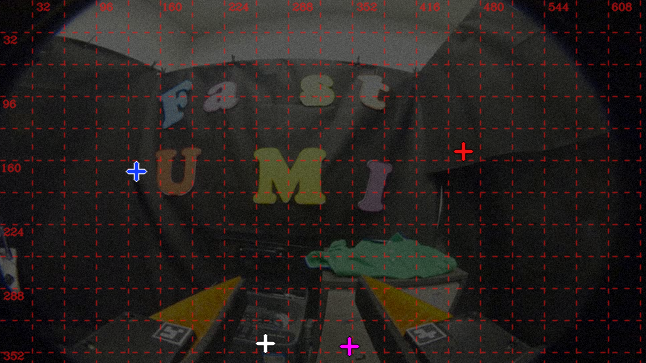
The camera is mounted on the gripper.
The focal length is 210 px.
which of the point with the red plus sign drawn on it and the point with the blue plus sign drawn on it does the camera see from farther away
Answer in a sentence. I'd go with the point with the blue plus sign drawn on it.
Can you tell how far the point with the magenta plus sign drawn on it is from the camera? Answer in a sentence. It's roughly 38.4 cm from the lens.
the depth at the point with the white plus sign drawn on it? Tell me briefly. 36.8 cm.
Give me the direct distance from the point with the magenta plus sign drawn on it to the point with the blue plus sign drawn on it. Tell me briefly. Approximately 146.7 cm.
